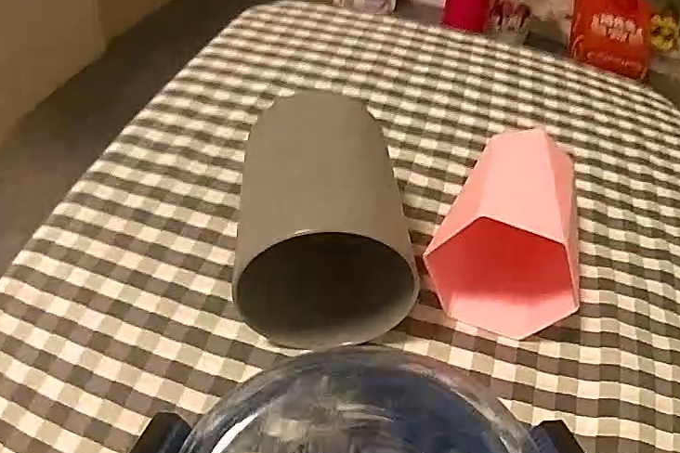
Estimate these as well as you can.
- Which way must the grey cup near x=322, y=272 move to reach the pink hexagonal cup near x=503, y=255, left or right?
= right
- Is the pink hexagonal cup near x=503, y=255 skinnier than 14 centimetres? (Y/N)
= Y
